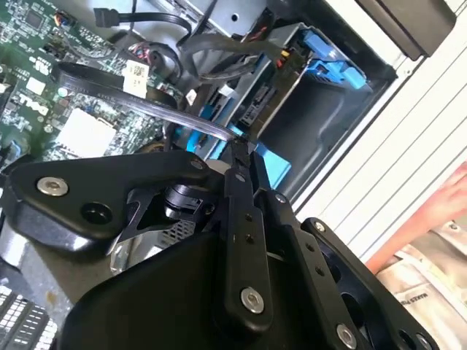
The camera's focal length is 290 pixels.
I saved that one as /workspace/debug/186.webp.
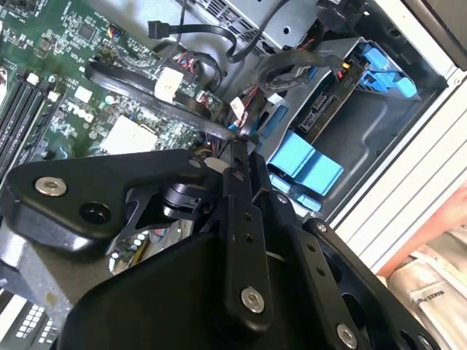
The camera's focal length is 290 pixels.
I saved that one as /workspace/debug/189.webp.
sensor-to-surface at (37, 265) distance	63 millimetres
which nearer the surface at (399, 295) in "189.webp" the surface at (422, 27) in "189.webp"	The surface at (422, 27) in "189.webp"
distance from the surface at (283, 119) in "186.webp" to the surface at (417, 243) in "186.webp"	474 millimetres
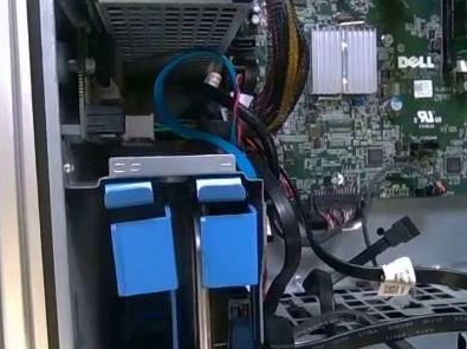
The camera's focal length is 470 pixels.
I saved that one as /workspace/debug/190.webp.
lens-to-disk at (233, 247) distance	166 millimetres
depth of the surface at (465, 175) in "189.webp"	440 millimetres
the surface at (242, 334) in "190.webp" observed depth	158 millimetres
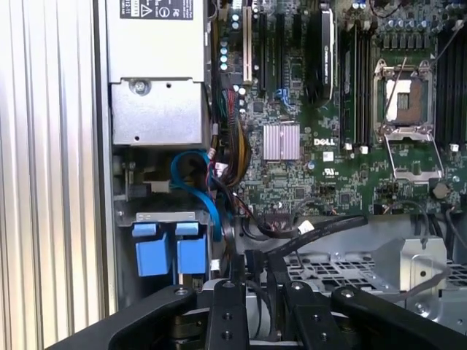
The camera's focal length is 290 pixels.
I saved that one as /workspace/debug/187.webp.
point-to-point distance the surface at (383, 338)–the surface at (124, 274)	200 millimetres
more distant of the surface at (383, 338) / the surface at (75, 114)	The surface at (75, 114)
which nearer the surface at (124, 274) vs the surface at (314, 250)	The surface at (124, 274)
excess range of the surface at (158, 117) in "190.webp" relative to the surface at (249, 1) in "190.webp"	68 millimetres
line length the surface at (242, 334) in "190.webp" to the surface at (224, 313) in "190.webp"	15 millimetres
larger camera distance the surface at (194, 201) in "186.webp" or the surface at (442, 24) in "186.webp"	The surface at (442, 24) in "186.webp"
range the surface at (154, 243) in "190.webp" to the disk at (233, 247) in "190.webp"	28 millimetres
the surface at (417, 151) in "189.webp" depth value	405 millimetres
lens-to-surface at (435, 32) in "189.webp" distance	172 millimetres
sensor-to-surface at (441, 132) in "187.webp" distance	353 millimetres
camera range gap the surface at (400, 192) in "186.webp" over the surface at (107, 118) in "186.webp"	129 millimetres
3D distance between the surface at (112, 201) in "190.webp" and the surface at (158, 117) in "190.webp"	79 millimetres
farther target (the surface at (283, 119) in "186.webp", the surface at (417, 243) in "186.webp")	The surface at (417, 243) in "186.webp"
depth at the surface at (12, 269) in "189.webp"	69 millimetres
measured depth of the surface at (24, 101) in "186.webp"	277 millimetres
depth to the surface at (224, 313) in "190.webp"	171 millimetres
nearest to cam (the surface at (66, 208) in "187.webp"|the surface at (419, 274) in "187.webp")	The surface at (419, 274) in "187.webp"
